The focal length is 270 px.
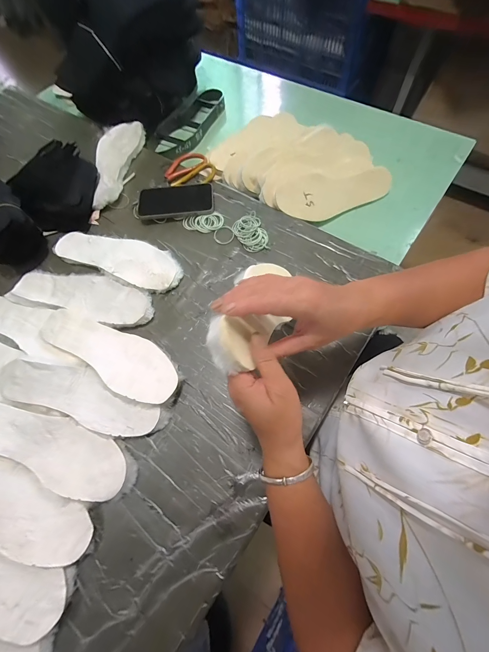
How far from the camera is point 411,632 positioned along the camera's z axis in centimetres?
16.6

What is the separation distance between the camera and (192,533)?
1.163 feet

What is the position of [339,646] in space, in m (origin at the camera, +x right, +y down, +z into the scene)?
(0.079, 0.265, 0.222)

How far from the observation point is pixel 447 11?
34.75 inches

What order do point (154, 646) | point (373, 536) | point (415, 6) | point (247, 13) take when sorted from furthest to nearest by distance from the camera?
point (247, 13) → point (415, 6) → point (154, 646) → point (373, 536)

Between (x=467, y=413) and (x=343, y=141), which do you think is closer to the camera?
(x=467, y=413)

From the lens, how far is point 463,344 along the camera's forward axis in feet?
0.782

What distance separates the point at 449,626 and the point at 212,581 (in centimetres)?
27.5

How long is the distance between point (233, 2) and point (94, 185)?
5.217 feet

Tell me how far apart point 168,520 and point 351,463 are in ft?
0.857

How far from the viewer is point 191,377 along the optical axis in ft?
1.434

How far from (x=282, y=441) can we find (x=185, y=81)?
38.94 inches

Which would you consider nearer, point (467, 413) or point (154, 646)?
point (467, 413)

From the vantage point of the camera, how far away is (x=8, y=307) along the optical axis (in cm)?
50.3

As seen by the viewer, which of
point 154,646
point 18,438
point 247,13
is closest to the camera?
point 154,646

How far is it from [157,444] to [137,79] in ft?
2.591

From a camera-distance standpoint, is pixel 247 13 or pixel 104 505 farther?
pixel 247 13

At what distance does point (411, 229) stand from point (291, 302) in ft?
1.537

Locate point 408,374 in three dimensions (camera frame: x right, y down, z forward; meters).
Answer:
(0.168, 0.050, 0.275)

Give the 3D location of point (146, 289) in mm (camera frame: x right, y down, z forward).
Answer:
(-180, -68, 493)

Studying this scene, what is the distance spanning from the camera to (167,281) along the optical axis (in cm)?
49.3

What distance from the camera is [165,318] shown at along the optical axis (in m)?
0.485

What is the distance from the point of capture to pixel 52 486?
0.378 m
